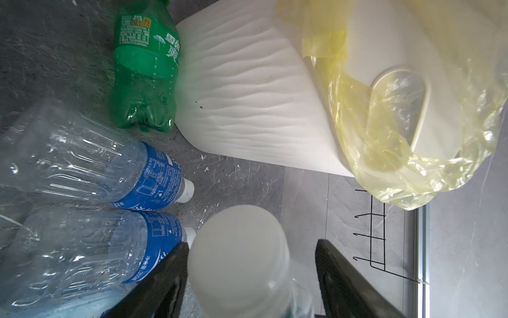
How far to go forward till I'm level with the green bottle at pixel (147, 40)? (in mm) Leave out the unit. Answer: 135
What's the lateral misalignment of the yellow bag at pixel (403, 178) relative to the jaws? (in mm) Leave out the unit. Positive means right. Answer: 113
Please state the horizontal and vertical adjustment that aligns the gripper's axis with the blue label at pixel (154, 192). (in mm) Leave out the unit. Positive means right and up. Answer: (-97, -26)
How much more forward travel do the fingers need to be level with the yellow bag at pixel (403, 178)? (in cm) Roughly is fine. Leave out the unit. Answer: 5
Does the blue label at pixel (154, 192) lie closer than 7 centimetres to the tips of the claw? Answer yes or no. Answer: no
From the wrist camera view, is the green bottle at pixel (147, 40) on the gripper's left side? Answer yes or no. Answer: yes
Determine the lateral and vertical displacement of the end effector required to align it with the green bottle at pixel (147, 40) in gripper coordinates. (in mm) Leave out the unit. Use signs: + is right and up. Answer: (-99, 100)
